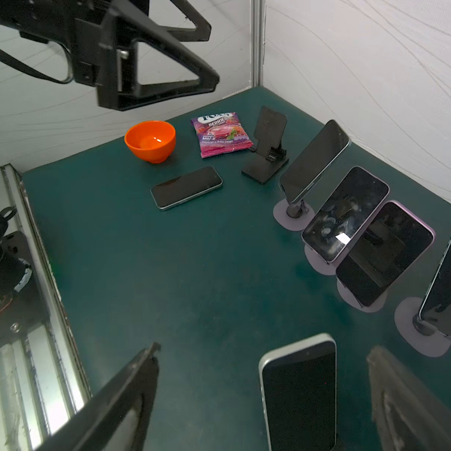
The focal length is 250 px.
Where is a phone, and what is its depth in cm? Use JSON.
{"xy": [297, 370], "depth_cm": 22.0}
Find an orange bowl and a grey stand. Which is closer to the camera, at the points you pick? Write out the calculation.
Orange bowl: pixel (149, 136), depth ≈ 62.1 cm
Grey stand: pixel (432, 345), depth ≈ 38.4 cm
Compare the depths: 38.4 < 62.1
Closer: grey stand
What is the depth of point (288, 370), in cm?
21.7
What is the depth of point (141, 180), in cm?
57.8
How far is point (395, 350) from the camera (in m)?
0.379
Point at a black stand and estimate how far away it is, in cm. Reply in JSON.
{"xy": [269, 158], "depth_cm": 57.4}
